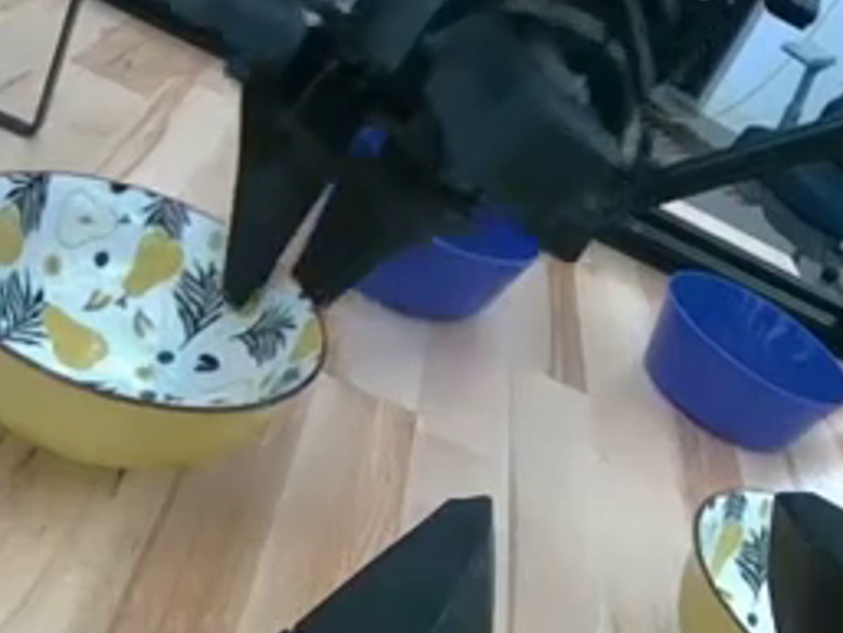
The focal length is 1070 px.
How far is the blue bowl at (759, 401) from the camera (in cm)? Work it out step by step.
Physical span ≈ 10.0 cm
Edge pixels: (664, 310), (814, 422)
Apparent span = sqrt((814 - 664)^2 + (422 - 310)^2) = 187 px
Depth = focal length * physical span / apparent span = 1070 * 10.0 / 187 = 57.2 cm
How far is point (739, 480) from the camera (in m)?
0.546
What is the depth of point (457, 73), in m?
0.317
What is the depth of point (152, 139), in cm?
53.6
